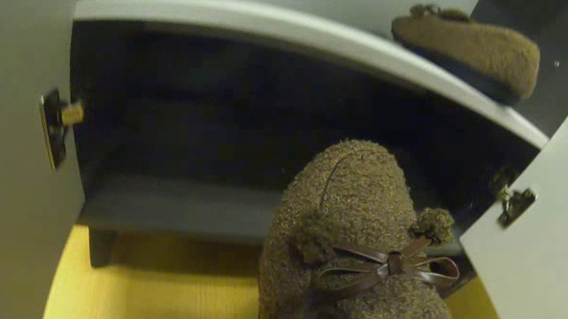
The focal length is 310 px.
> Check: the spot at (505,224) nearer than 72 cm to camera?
yes
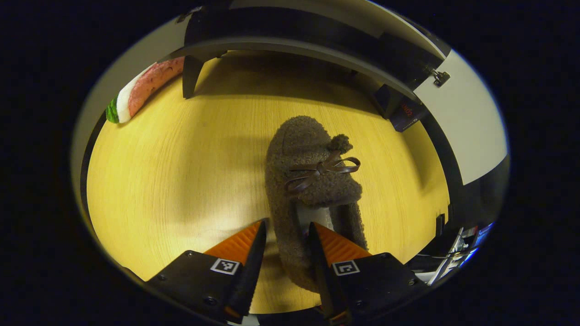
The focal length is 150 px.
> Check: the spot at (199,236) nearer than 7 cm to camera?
no
